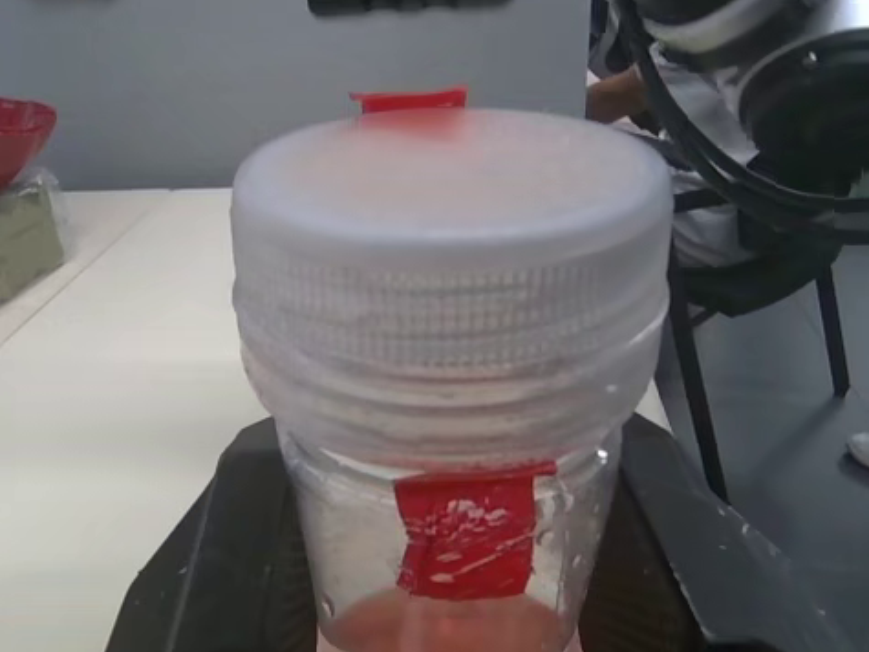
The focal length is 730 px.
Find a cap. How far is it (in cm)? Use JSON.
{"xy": [385, 314], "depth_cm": 5.3}
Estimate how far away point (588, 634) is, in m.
0.07
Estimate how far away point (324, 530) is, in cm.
6.7
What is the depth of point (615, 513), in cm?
6.8
